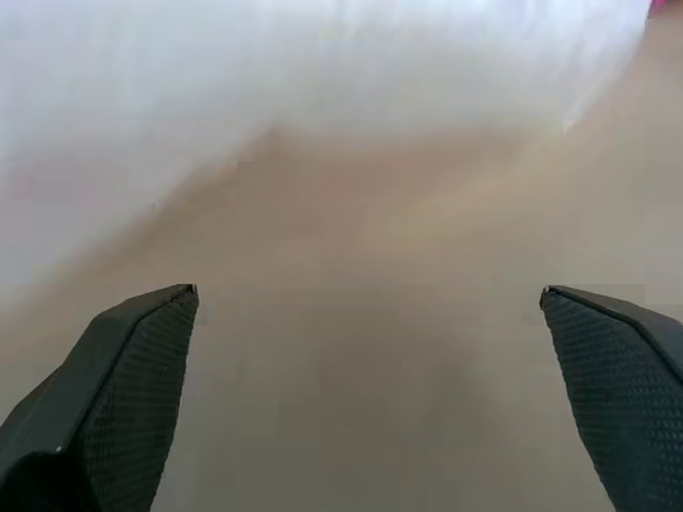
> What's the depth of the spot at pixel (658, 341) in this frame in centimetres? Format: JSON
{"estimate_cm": 7.2}
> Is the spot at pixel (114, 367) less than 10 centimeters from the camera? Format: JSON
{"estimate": true}
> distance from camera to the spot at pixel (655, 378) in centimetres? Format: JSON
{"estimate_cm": 6.9}
